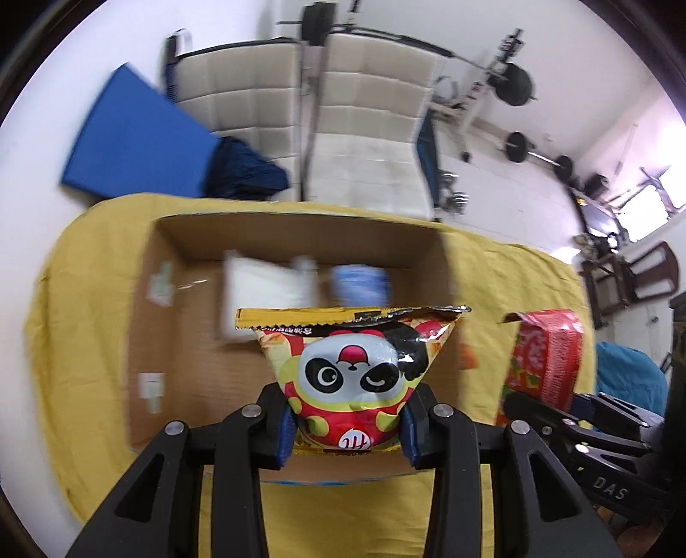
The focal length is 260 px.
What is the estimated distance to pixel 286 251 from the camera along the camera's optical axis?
308 mm

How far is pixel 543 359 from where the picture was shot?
0.108m

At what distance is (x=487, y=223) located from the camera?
1386mm

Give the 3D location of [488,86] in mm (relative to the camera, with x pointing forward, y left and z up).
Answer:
(1159, -965, 1370)

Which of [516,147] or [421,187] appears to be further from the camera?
[516,147]

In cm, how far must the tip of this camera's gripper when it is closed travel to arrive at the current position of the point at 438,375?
18.0

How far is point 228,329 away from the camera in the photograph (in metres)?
0.253

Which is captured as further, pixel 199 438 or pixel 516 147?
pixel 516 147

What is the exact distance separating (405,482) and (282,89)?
0.900m

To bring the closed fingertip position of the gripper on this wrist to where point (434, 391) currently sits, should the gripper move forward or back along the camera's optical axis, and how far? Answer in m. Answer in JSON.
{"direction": "forward", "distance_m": 0.137}

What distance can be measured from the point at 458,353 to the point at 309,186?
0.677 m

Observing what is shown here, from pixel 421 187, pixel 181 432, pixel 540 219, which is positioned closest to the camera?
pixel 181 432

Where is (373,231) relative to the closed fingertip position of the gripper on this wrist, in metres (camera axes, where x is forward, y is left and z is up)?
(0.143, -0.031, 0.097)

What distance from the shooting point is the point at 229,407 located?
0.272m

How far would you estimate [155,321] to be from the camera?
0.240 meters

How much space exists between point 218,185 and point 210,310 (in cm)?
48.5

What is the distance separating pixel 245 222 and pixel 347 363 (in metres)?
0.217

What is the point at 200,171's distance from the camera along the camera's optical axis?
590 millimetres

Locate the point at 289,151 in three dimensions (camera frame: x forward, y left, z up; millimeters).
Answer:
(760, 180, 454)

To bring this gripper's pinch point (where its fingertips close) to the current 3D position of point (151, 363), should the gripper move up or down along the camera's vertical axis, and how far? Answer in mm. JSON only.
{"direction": "down", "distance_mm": 46}

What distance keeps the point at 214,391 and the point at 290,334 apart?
261 mm

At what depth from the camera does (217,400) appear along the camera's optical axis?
273 millimetres

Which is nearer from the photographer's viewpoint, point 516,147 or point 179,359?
point 179,359

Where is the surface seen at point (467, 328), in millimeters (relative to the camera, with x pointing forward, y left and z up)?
(358, -184, -56)

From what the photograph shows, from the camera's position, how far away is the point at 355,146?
84.4 centimetres

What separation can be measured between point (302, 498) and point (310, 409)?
0.287 m

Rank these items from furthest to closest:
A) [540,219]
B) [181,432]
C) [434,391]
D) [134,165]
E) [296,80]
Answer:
[540,219] → [296,80] → [134,165] → [434,391] → [181,432]
